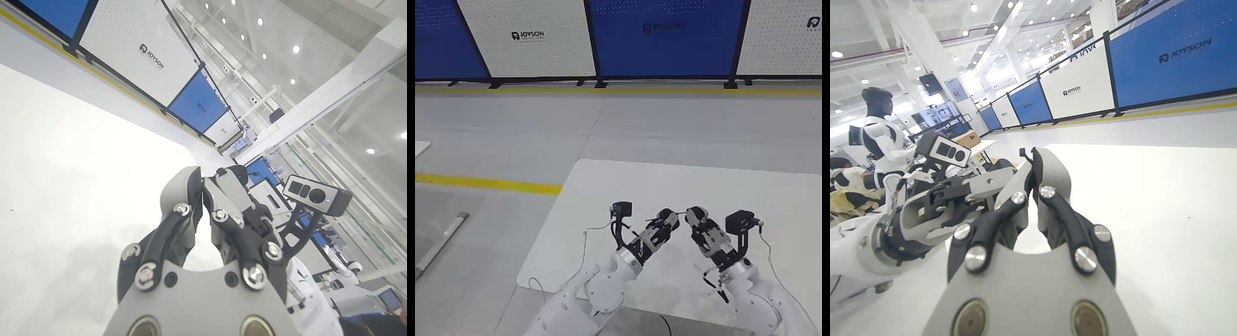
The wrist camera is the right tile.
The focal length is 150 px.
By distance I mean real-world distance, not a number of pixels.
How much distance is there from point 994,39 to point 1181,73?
226.01 inches

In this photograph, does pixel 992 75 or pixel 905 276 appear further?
pixel 992 75

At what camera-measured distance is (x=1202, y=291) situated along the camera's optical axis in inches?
6.54

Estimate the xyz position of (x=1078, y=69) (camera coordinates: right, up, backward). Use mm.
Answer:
(686, 1455, -2270)

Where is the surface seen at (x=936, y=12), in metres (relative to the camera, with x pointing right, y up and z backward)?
(-2.991, 4.509, -4.257)

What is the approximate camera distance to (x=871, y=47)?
423.1 cm

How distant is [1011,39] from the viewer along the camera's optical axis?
4.964 metres

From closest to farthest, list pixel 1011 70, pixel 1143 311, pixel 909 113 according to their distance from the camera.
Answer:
pixel 1143 311 < pixel 909 113 < pixel 1011 70

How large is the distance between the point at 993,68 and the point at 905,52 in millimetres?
2705

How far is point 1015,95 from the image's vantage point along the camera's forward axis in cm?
343.0

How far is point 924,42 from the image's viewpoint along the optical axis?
3.964m

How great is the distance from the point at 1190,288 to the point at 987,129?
5.386m

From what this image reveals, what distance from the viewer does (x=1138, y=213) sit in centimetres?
27.4

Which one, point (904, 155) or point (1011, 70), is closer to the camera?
point (904, 155)

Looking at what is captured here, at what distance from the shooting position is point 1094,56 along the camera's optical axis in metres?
2.029

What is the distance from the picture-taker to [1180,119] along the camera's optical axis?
1.538 m

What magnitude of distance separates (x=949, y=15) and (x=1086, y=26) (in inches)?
178.02

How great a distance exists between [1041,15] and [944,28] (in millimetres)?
3170

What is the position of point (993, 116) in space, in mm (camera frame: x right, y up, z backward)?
(-1299, 1386, -4442)

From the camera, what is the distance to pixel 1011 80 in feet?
18.426

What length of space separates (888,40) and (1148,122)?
7272mm

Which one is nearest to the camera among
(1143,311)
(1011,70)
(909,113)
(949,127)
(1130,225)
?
(1143,311)

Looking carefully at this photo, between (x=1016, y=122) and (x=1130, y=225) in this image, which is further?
(x=1016, y=122)
